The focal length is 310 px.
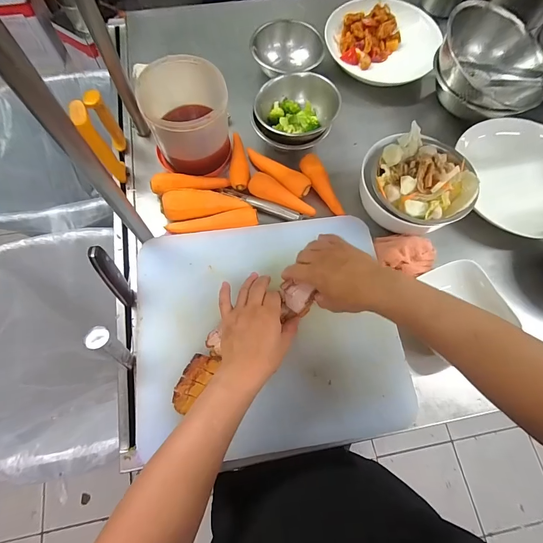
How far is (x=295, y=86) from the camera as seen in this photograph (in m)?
0.58

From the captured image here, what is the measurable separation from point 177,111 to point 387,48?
0.51m

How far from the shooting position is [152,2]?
4.850 feet

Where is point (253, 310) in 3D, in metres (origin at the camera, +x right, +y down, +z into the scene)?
(-0.024, 0.050, 0.406)

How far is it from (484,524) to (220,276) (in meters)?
1.36

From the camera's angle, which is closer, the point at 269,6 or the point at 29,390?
the point at 29,390

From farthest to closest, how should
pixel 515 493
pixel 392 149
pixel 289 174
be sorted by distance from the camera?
pixel 515 493 > pixel 289 174 > pixel 392 149

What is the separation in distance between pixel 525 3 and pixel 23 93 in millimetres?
1041

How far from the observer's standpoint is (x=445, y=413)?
0.48 m

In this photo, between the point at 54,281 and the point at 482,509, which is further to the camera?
the point at 482,509

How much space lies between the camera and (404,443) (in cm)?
117.6

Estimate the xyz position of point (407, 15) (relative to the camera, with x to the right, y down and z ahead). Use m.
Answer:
(0.303, -0.572, 0.700)

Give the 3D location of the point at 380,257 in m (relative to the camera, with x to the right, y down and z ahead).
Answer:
(0.184, -0.024, 0.527)

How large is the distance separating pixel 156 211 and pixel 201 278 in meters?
0.18

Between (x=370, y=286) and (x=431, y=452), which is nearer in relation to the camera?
(x=370, y=286)

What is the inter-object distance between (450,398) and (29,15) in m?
2.41

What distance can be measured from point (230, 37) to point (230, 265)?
590mm

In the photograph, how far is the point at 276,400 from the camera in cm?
43.3

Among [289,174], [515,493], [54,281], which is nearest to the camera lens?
[289,174]

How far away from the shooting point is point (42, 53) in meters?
1.70

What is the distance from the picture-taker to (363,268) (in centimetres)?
37.1

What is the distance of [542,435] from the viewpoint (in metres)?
0.28

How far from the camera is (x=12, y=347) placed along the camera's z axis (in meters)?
0.69
